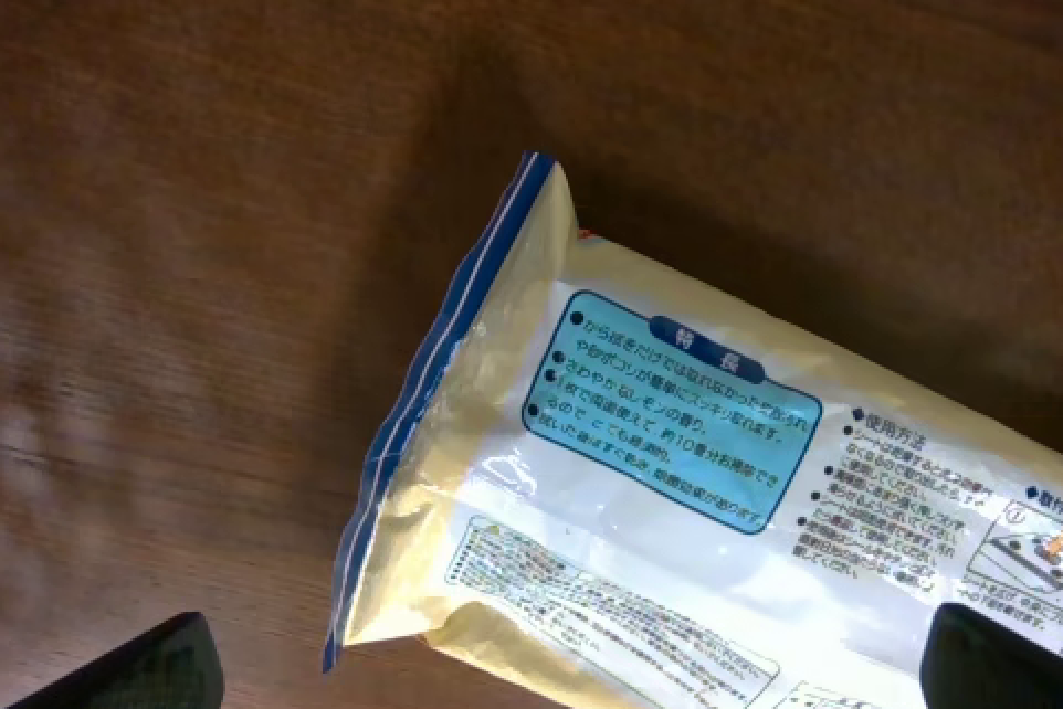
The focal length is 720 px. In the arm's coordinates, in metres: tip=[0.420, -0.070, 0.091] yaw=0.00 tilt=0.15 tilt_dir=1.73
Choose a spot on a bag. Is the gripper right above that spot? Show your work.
Bag: pixel (679, 513)
Where the gripper would land: (579, 456)
Error right in the image ≈ 0.022 m
Error up in the image ≈ -0.013 m
Image right, in the arm's axes = (cos(yaw), sin(yaw)) = (cos(0.00), sin(0.00)) = (1.000, 0.000)
Image up, in the arm's axes = (-sin(yaw), cos(yaw)) = (0.000, 1.000)
Move = error right × image right + error up × image up = 0.022 × (1.000, 0.000) + (-0.013) × (0.000, 1.000) = (0.022, -0.013) m
Target = tip + move = (0.420, -0.070) + (0.022, -0.013) = (0.442, -0.083) m
Length of the move = √(0.022² + (-0.013)²) = 0.026 m
Lined up (within 0.02 m)? 0.026 ≥ 0.02, so no
